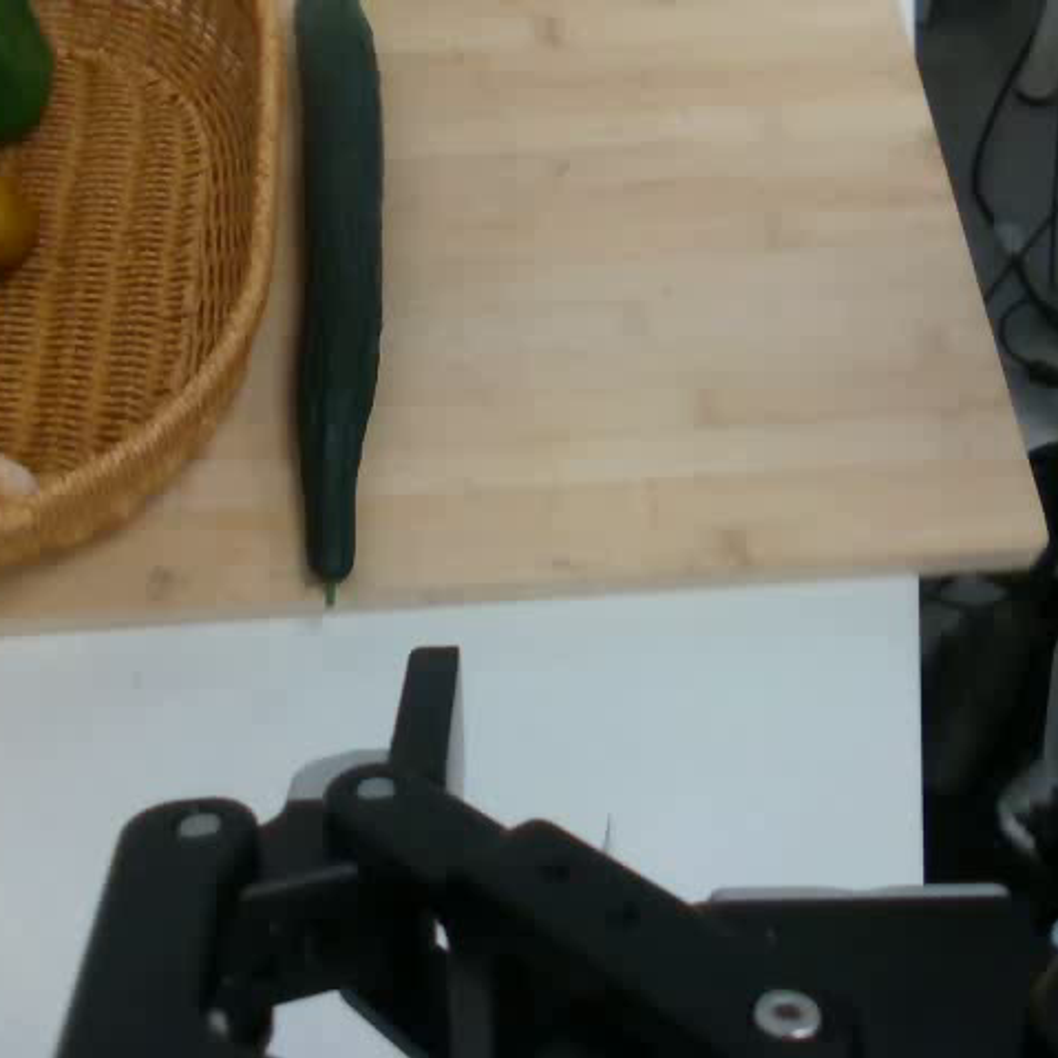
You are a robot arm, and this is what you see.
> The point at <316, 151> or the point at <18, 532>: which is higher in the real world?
the point at <18, 532>
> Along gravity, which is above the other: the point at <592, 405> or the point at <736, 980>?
the point at <736, 980>
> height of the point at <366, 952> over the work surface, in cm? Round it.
37 centimeters
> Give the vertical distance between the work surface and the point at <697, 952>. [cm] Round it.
40 centimeters
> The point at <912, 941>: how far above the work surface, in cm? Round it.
39 centimeters
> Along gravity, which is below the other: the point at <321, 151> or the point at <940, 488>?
the point at <940, 488>
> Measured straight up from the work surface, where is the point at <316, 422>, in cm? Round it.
3 centimeters
